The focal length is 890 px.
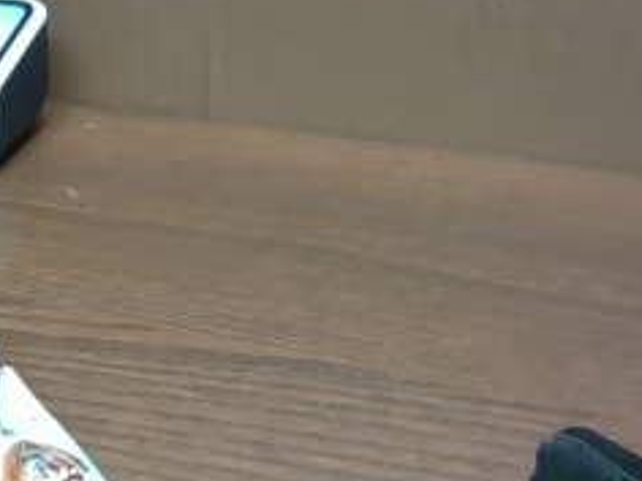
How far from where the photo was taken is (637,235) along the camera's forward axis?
557 millimetres

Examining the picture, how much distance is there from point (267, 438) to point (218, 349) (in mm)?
60

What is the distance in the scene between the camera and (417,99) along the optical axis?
62.8cm

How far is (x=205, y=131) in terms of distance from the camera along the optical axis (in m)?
0.630

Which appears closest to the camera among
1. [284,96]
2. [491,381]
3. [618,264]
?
[491,381]

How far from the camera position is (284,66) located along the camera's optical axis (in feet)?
2.058

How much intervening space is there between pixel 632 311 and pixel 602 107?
0.582 feet

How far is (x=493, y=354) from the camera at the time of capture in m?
0.442

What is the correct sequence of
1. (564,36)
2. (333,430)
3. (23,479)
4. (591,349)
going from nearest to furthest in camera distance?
(23,479)
(333,430)
(591,349)
(564,36)

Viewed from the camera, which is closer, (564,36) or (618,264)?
(618,264)

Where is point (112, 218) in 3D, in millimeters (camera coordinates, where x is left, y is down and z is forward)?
(122, -12, 509)

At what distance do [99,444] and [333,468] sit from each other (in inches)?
3.65

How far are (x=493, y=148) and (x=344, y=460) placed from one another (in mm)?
326

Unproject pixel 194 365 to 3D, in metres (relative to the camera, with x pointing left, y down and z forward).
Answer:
(0.058, 0.057, 0.407)

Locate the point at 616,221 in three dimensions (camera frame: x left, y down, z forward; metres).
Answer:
(-0.166, -0.013, 0.568)

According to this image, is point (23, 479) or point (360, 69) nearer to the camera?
point (23, 479)

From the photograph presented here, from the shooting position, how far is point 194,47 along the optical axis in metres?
0.628

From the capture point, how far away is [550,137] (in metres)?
0.630

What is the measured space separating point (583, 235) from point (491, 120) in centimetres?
11.5

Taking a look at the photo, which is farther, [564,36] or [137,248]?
[564,36]

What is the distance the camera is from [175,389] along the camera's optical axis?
0.391m

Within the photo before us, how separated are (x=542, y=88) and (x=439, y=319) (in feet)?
0.731

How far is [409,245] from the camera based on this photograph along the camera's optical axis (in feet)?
1.709
